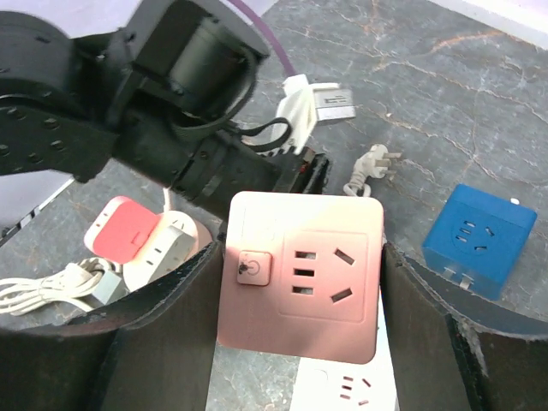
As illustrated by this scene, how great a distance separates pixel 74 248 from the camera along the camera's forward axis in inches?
20.68

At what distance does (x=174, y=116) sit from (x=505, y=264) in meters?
0.234

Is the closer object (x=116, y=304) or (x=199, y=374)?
(x=116, y=304)

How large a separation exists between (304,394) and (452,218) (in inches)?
6.89

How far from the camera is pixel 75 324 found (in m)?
0.073

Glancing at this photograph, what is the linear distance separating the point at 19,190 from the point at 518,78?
0.746 meters

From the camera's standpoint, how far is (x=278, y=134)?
11.40 inches

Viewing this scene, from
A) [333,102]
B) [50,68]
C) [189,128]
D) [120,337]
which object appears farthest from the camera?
[333,102]

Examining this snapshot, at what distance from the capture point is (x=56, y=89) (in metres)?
0.185

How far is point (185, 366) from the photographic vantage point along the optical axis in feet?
0.325

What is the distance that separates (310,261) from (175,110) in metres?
0.145

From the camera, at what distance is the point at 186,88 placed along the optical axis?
21.1 cm

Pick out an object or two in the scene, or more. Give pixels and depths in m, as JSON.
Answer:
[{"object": "pink socket adapter", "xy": [300, 295], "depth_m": 0.133}, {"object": "red-and-white adapter", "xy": [129, 230], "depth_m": 0.406}, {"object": "loose white plug", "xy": [373, 163], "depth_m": 0.350}]

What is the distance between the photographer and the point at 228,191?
0.256 metres

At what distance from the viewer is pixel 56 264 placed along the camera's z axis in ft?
1.734

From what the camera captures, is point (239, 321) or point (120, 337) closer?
point (120, 337)

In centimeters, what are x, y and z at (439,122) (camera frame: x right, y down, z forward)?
(17.0, -8.6, 36.5)

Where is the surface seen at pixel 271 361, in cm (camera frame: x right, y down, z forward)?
(-0.1, 14.2, 33.7)
